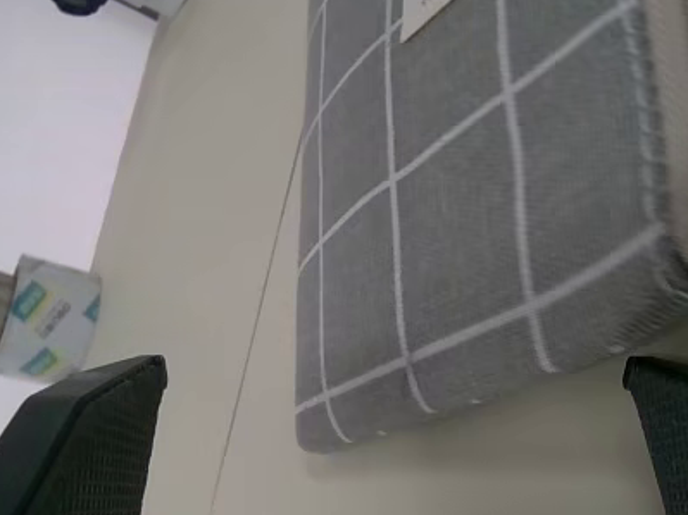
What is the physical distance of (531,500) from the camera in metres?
0.11

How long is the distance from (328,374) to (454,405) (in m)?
0.04

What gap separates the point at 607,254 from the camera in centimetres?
9.4

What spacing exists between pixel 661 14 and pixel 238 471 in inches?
6.94

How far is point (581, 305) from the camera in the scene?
97 millimetres

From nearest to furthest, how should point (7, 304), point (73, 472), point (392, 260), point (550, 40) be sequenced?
point (73, 472), point (550, 40), point (392, 260), point (7, 304)

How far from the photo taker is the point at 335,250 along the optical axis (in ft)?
0.55

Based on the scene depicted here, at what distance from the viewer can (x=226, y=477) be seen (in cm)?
22.3

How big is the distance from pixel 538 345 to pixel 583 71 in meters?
0.04

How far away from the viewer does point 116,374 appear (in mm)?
87

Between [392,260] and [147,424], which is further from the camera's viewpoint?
[392,260]

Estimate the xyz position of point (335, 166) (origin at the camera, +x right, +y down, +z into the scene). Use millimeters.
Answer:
(-2, -23, 177)

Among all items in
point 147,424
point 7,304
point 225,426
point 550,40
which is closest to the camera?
point 147,424

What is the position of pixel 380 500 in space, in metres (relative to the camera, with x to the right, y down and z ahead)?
(0.008, 0.054, 0.147)

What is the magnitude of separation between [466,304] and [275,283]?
0.13m

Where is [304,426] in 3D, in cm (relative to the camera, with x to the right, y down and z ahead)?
(-1.0, 4.3, 17.0)

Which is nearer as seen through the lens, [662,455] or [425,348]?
[662,455]

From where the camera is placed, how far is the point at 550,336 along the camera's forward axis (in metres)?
0.10

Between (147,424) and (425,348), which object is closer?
(147,424)

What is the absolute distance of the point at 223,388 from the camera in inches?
9.87

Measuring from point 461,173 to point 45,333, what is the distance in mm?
424

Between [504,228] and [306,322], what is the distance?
0.08 metres

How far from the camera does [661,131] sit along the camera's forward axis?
0.09 meters
